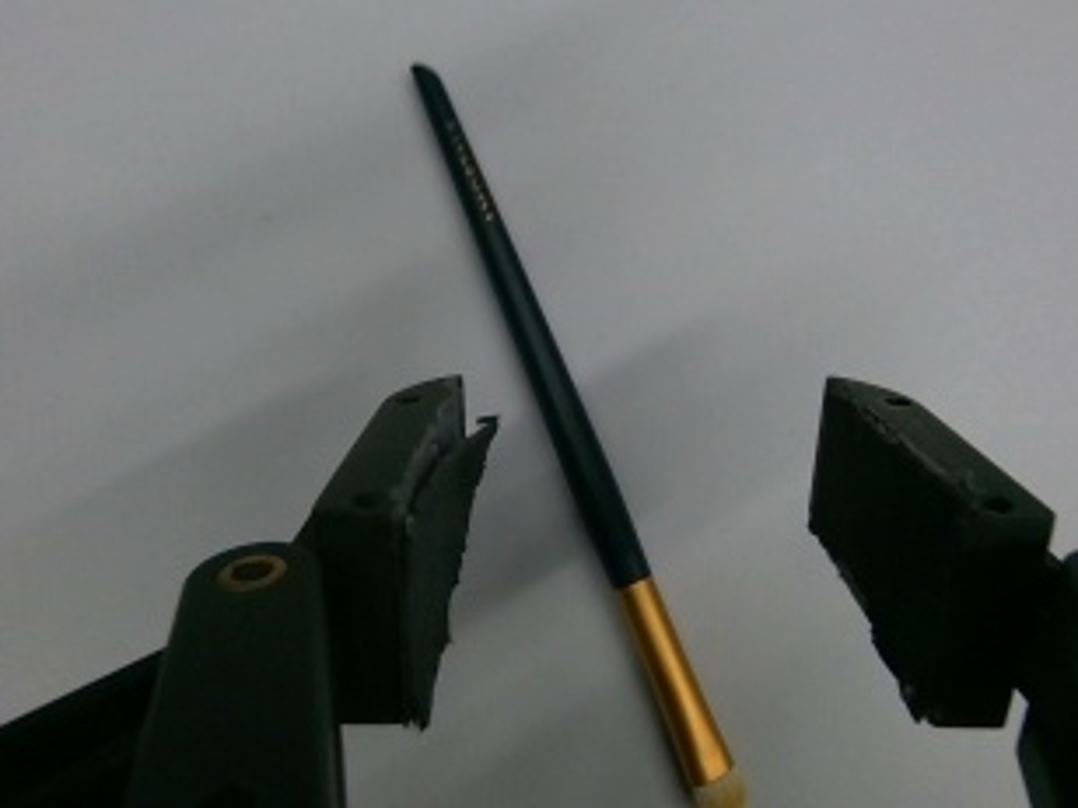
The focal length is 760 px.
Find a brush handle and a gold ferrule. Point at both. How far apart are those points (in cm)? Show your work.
Brush handle: at (575, 438), depth: about 14.1 cm
Gold ferrule: at (694, 729), depth: about 13.1 cm
Difference across the image: about 5.4 cm
Depth difference = 14.1 - 13.1 = 1.0 cm
Straight-line distance = sqrt(difference across the image^2 + depth difference^2) = sqrt(5.4^2 + 1.0^2) = 5.5 cm
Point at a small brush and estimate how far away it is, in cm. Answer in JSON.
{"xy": [607, 529], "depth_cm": 13.8}
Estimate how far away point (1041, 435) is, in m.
0.152
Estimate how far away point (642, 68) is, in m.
0.160
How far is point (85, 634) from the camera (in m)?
0.127
